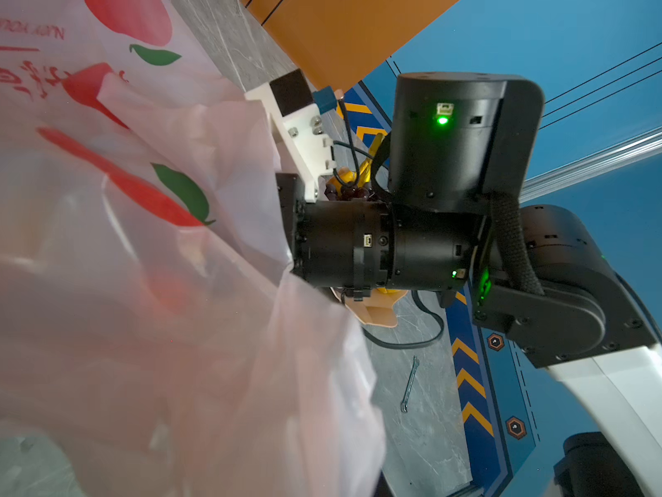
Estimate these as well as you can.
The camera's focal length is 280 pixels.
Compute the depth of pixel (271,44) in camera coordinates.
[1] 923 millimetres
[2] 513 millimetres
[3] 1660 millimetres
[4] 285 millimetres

2

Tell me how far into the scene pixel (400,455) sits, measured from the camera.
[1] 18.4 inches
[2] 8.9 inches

1

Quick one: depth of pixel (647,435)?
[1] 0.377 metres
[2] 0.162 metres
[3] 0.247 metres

2

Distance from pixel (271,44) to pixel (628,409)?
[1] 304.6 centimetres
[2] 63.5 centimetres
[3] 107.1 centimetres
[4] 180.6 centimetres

2

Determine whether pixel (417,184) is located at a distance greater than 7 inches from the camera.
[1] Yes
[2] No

2

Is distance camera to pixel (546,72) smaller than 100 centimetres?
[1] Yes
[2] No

1

